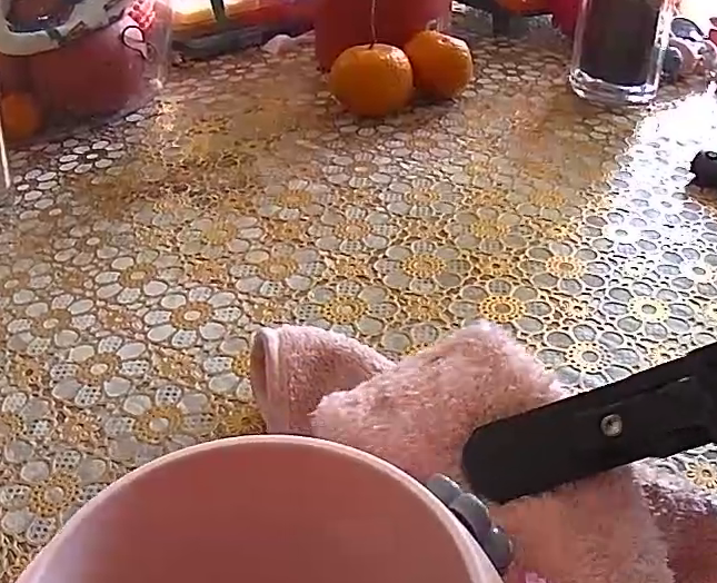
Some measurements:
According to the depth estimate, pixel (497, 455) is 6.9 inches from the camera.
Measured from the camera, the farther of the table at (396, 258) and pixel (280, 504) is the table at (396, 258).
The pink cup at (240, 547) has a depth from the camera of 6.2 inches.
